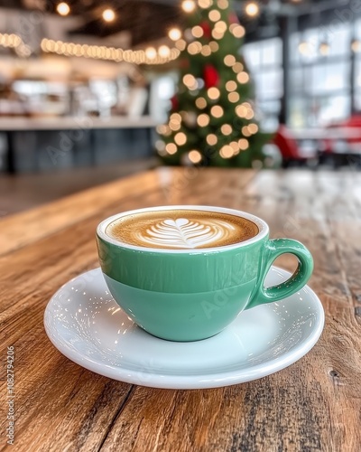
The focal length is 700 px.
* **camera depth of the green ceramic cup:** 368 mm.
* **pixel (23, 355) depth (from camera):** 395 mm.
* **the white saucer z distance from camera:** 363 mm.
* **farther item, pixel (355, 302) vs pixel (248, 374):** Pixel (355, 302).
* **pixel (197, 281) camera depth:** 368 mm.
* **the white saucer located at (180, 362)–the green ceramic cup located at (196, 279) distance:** 43 mm.
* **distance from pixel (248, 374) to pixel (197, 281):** 57 mm.
